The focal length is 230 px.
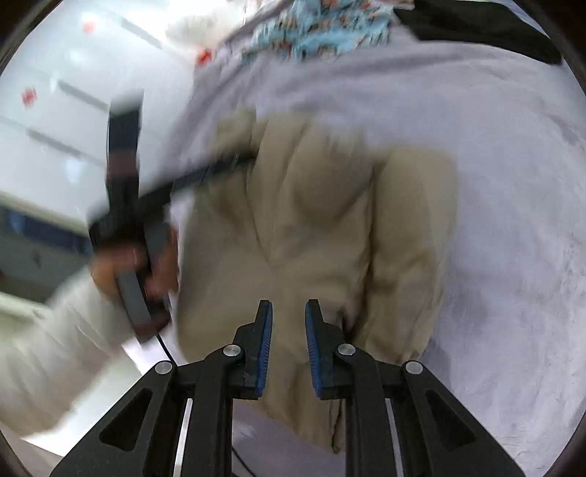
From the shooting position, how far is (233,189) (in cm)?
24.2

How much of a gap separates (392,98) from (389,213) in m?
0.264

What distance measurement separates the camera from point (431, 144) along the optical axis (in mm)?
237

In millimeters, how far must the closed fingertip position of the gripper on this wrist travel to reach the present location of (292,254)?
90

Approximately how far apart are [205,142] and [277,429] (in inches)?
24.35

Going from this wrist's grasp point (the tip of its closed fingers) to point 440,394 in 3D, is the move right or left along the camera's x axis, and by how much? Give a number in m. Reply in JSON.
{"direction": "right", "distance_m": 0.048}

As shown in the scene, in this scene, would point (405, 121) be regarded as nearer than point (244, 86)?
Yes

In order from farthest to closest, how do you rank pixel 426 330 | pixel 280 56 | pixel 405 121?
pixel 280 56
pixel 405 121
pixel 426 330

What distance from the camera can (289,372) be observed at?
8.43 inches

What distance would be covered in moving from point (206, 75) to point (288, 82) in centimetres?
51.9

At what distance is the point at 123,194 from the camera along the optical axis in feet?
0.516

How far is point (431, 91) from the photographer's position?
0.247 metres

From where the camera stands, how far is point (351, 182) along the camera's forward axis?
0.191 meters

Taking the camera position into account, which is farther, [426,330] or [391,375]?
[426,330]

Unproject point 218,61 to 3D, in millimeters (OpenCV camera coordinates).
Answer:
(-294, -819, 693)

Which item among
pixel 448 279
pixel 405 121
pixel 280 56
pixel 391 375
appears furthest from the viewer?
pixel 280 56

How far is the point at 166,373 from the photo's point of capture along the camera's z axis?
62 millimetres

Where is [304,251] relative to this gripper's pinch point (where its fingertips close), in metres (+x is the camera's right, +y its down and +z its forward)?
(0.016, -0.035, 0.081)

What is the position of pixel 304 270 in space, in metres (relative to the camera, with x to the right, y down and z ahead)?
(0.018, 0.019, 0.209)

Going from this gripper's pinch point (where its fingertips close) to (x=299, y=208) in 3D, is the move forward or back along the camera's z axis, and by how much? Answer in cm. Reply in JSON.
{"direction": "forward", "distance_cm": 7.2}

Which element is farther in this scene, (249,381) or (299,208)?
(299,208)

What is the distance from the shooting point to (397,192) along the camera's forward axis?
180 millimetres

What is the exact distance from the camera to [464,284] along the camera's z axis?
7.18 inches

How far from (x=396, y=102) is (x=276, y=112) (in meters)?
0.257

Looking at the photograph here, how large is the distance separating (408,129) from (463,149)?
90 millimetres

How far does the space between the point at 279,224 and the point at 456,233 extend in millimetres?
196

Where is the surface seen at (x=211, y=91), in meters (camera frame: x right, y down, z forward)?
(-0.263, -0.560, 0.622)
